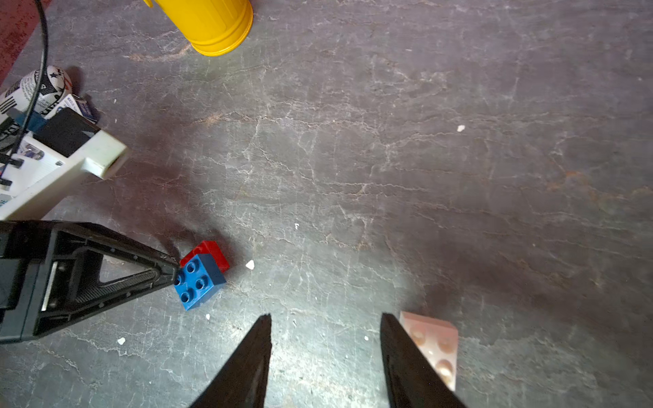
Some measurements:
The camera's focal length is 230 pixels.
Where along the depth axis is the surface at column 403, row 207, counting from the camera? It's roughly 21.6 centimetres from the lens.
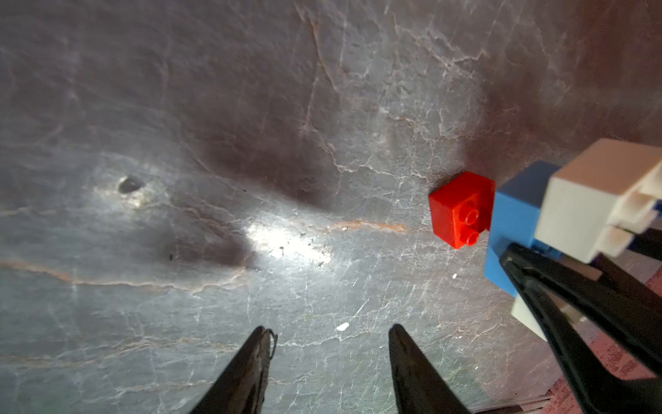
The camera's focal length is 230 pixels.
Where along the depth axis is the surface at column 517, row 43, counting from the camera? It's roughly 12.4 centimetres from the lens.
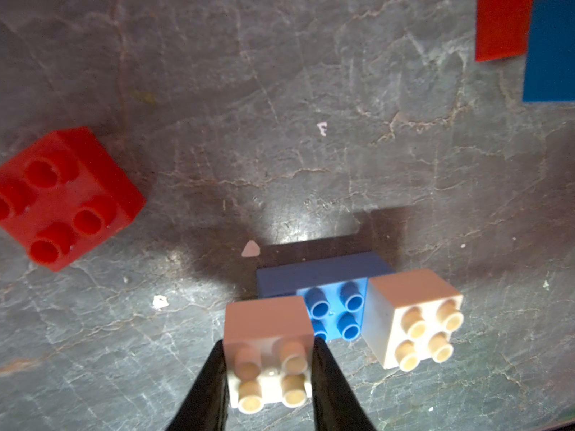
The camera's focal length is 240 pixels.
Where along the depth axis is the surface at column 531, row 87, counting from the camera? It's roughly 9.8 centimetres from the lens.
